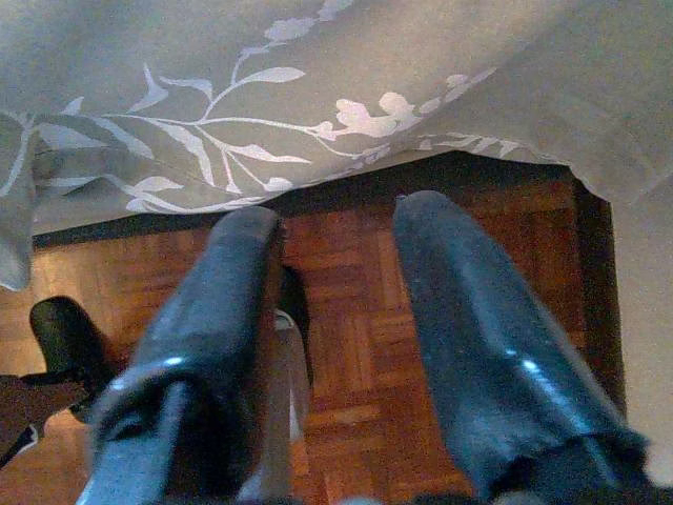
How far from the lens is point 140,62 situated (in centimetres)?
15.5

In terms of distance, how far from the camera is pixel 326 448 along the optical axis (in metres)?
0.694

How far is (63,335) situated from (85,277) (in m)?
0.091

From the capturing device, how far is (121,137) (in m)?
0.208

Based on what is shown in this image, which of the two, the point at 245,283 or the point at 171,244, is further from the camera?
the point at 171,244

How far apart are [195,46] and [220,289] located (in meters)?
0.125

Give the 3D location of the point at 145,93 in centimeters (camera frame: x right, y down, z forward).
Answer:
(-7.8, -6.4, 17.4)

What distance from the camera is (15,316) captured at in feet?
2.112

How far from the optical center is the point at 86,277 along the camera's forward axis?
642 mm

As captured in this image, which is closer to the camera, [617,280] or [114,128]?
[114,128]

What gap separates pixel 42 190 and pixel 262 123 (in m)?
0.120

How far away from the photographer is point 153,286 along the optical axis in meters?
0.650

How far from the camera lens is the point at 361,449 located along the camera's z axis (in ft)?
2.284

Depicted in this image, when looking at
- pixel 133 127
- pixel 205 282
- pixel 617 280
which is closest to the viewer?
pixel 205 282

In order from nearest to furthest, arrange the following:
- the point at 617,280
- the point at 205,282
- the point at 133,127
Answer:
1. the point at 205,282
2. the point at 133,127
3. the point at 617,280

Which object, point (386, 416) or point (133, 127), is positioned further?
point (386, 416)

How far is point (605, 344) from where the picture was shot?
26.07 inches

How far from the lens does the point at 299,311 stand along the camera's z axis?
626 millimetres

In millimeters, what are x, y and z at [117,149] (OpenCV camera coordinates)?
(-111, -50, 214)

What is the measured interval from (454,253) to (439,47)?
120 millimetres

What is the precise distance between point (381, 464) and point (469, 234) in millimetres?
728

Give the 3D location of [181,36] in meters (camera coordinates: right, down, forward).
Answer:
(-0.053, -0.074, 0.146)

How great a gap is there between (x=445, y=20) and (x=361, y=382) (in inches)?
24.23
